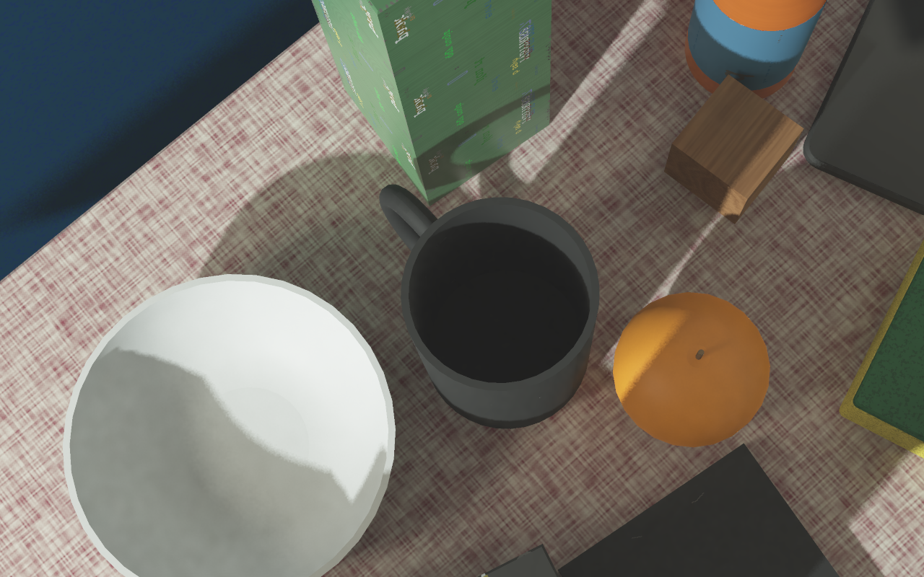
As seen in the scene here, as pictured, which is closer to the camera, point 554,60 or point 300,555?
point 300,555

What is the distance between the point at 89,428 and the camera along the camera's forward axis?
0.620 metres

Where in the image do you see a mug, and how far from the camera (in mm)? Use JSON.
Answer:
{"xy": [497, 304], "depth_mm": 651}

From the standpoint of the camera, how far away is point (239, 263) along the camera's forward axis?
0.666 m

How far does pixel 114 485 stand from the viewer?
0.625 metres

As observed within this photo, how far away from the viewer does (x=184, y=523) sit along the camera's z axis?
2.077ft

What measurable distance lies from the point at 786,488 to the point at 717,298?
0.310 feet

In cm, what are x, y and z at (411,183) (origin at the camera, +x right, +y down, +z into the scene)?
(-2.4, -4.9, 67.0)

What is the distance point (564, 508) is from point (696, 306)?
111mm

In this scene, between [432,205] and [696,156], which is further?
[432,205]

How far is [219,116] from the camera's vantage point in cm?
68.3

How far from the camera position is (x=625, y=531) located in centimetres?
61.9

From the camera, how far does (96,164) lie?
1.292m

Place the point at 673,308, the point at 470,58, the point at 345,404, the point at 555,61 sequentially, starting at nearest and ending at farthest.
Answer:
the point at 470,58, the point at 673,308, the point at 345,404, the point at 555,61

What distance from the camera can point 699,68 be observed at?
0.661m

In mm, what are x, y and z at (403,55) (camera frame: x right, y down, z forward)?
(-20, -81, 494)

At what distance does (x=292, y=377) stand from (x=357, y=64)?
0.153m

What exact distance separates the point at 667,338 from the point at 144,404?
23.6 centimetres
